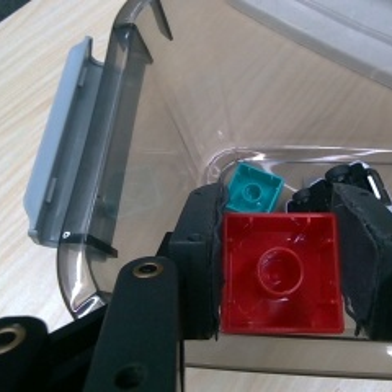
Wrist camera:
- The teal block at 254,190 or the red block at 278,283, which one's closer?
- The red block.
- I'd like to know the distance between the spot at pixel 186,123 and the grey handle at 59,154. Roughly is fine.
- Approximately 104 mm.
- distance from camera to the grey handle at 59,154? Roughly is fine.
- Approximately 140 mm.
